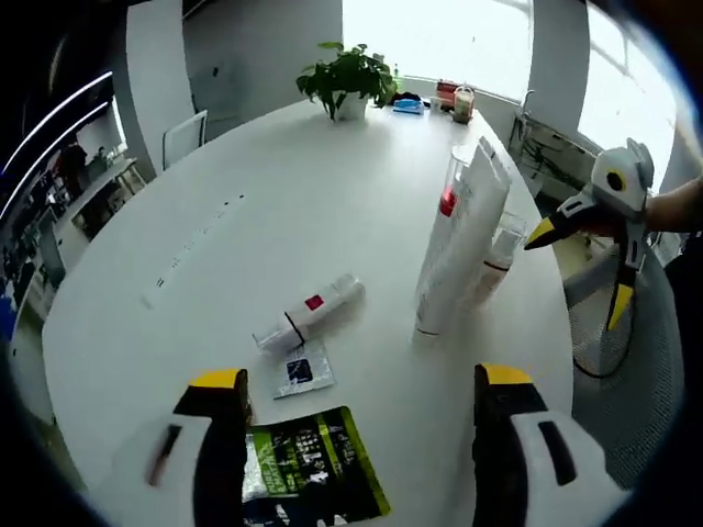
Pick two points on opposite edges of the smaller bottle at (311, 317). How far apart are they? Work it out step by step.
True span ≈ 3.3 cm
Endpoints: (301, 302), (320, 330)
Apparent span = √((320 - 301)² + (330 - 302)²) = 34 px
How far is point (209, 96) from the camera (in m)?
2.049
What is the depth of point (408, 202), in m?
0.378
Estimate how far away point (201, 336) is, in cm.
21.9
